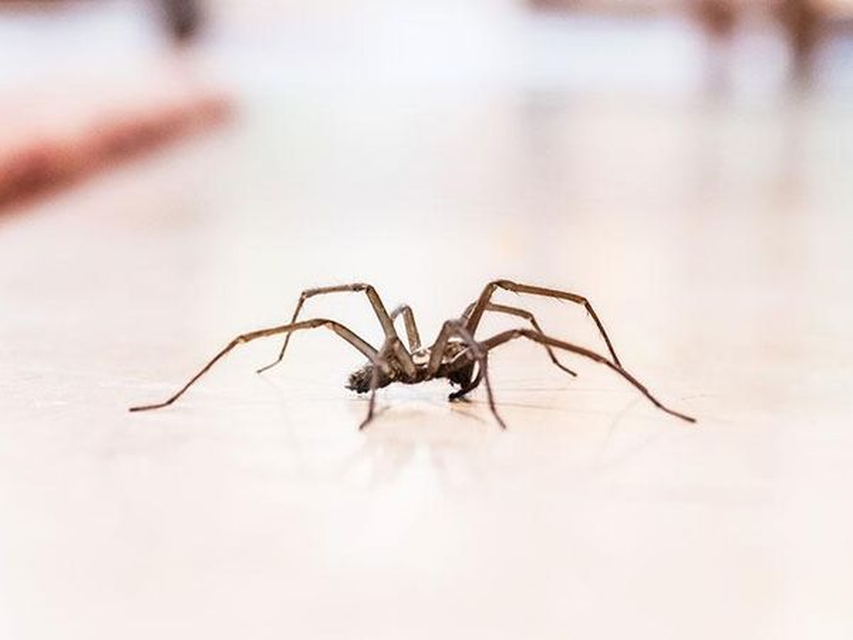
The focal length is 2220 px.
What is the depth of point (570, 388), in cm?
25.2
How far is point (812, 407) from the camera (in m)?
0.243
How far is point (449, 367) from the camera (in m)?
0.239
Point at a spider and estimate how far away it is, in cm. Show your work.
Pixel: (434, 357)
Endpoints: (131, 408), (690, 417)
Size in pixels = √((690 - 131)² + (417 - 408)²) = 559 px
Actual size ≈ 6.0 cm
Depth = focal length · actual size / size in pixels = 2220 · 6.0 / 559 = 23.8 cm
